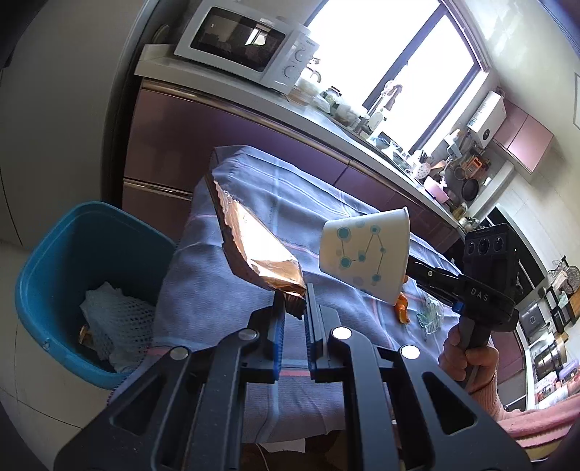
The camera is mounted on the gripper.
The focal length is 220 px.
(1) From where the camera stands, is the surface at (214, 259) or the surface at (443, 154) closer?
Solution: The surface at (214, 259)
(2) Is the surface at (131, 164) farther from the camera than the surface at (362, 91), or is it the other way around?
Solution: The surface at (362, 91)
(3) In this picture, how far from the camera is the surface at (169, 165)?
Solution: Approx. 57.9 cm
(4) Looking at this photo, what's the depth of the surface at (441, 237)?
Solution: Approx. 153.2 cm
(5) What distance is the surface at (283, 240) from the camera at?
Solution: Approx. 28.9 cm
